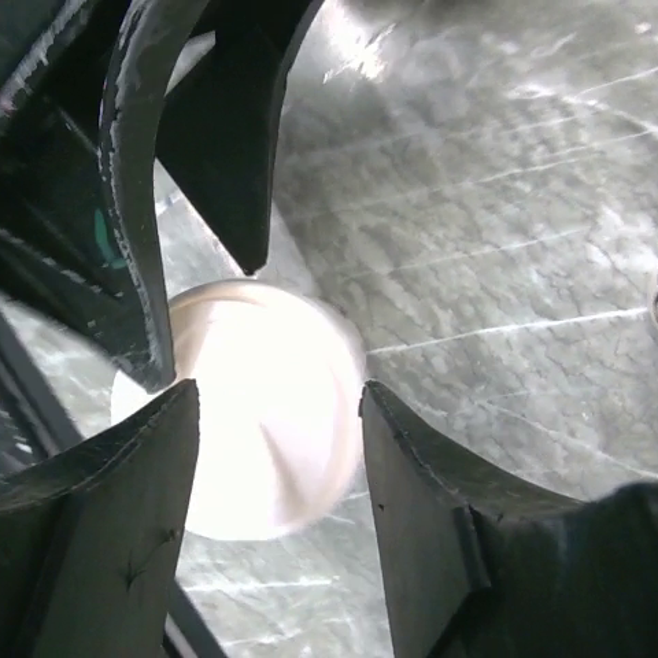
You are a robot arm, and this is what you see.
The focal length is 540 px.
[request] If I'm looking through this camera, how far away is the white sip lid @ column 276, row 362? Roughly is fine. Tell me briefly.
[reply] About 7 inches from the camera.
